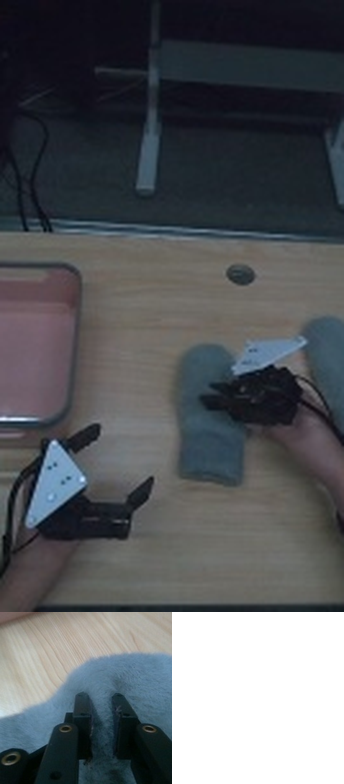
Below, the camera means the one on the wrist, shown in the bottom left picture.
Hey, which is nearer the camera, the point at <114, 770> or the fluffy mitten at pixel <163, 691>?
the point at <114, 770>
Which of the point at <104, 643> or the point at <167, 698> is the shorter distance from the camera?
the point at <167, 698>
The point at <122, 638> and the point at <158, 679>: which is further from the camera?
the point at <122, 638>
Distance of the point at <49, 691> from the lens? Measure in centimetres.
15.4 cm
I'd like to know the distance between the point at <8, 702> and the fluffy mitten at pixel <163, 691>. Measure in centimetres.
13.6 cm
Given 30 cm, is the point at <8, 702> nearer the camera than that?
yes
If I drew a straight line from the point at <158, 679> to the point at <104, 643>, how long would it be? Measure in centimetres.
9.4 cm
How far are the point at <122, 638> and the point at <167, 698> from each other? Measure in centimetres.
11.2 cm
